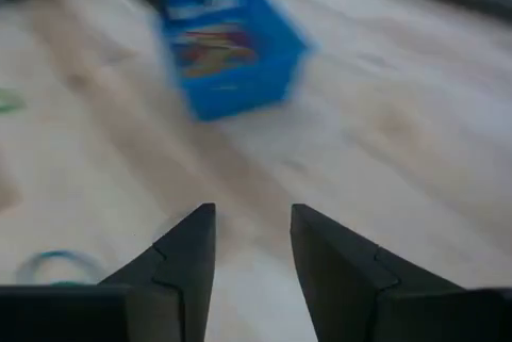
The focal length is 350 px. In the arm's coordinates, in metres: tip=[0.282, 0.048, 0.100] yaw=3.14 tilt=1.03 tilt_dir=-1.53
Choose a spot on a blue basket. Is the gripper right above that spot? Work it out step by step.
Blue basket: pixel (245, 86)
Going straight down, the gripper lands at: (255, 316)
Offset right in the image ≈ 0.002 m
Offset up in the image ≈ 0.170 m
Image right, in the arm's axes = (cos(yaw), sin(yaw)) = (cos(3.14), sin(3.14)) = (-1.000, 0.002)
Image up, in the arm's axes = (-sin(yaw), cos(yaw)) = (-0.002, -1.000)
Move = offset right × image right + offset up × image up = 0.002 × (-1.000, 0.002) + 0.170 × (-0.002, -1.000) = (-0.002, -0.170) m
Goal = tip + move = (0.282, 0.048) + (-0.002, -0.170) = (0.280, -0.122) m
Distance to move = √((-0.002)² + (-0.170)²) = 0.170 m
Lined up (within 0.02 m)? 0.170 ≥ 0.02, so no
